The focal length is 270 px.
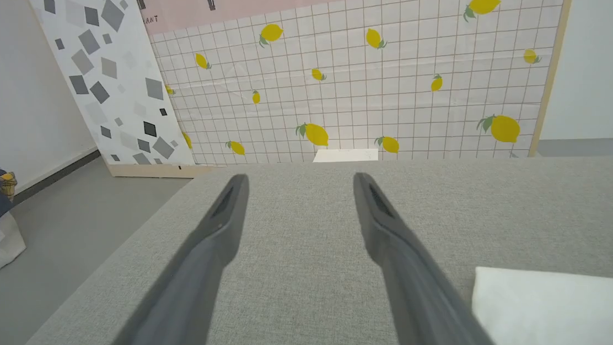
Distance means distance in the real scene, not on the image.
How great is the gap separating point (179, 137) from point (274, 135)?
0.45 meters

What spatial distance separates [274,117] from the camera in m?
1.02

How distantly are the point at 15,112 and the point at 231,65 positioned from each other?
1315 millimetres

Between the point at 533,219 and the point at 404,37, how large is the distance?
0.69 meters

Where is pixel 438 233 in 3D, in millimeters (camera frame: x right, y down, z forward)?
(134, 62, 284)

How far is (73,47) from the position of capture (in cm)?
103.3

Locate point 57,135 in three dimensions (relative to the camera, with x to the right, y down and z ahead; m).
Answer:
(-1.491, -0.221, 1.480)

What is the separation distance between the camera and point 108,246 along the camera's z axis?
3.229 feet

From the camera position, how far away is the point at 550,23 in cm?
70.7

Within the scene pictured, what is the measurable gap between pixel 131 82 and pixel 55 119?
0.84m

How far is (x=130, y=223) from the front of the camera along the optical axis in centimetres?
109.0

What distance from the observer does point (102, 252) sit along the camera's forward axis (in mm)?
961

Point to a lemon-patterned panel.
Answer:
(358, 85)

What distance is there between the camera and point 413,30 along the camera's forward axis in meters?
0.79

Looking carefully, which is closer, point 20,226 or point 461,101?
point 461,101

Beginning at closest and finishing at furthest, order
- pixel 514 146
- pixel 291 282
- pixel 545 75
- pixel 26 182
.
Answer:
pixel 291 282 < pixel 545 75 < pixel 514 146 < pixel 26 182

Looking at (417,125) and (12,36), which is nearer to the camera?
(417,125)

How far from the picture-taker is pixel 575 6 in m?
0.80
